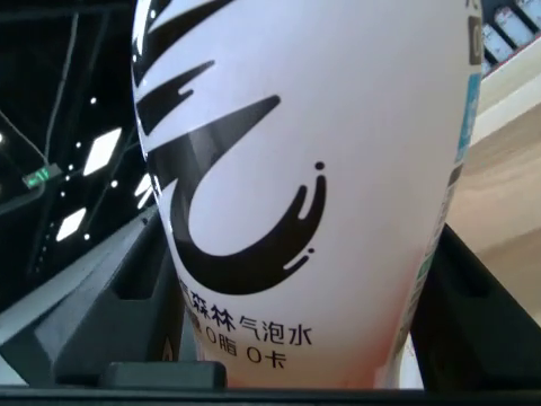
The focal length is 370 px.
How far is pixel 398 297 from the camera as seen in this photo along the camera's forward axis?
3.06 inches

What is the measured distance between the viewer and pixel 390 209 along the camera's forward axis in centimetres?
6.6

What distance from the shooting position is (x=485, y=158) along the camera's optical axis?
0.433 meters

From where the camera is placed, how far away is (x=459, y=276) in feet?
0.298

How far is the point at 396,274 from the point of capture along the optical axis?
74 millimetres

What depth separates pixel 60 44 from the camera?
297.8 centimetres

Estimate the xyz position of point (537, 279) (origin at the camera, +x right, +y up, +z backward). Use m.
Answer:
(0.285, -0.081, -0.398)

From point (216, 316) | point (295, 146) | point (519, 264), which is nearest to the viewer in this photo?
point (295, 146)

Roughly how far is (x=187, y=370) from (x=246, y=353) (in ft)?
0.071

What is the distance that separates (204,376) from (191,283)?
2.2 cm

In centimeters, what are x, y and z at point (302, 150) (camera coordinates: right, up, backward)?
(0.5, 0.9, -6.1)

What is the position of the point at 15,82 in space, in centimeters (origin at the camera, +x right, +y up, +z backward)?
(-203.8, 96.0, -289.2)

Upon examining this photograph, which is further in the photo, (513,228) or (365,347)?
(513,228)

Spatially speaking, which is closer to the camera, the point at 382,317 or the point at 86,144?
the point at 382,317

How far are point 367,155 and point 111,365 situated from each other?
0.190ft

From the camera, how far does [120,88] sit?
380.7 cm

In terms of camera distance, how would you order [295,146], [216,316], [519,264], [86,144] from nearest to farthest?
[295,146]
[216,316]
[519,264]
[86,144]

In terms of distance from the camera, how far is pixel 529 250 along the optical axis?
44.2cm

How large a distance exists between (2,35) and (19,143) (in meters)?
1.021

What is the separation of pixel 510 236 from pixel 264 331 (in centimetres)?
48.5

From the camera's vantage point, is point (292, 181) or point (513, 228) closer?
point (292, 181)

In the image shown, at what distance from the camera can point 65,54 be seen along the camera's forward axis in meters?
3.074

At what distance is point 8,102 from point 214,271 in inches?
144.84
